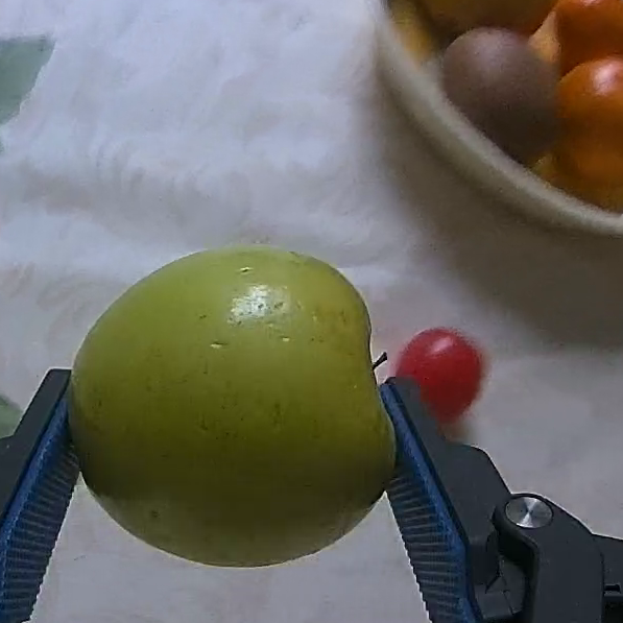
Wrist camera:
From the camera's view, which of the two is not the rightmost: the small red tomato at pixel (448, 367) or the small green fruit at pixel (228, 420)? the small green fruit
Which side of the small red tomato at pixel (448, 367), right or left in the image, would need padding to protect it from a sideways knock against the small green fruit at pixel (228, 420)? left
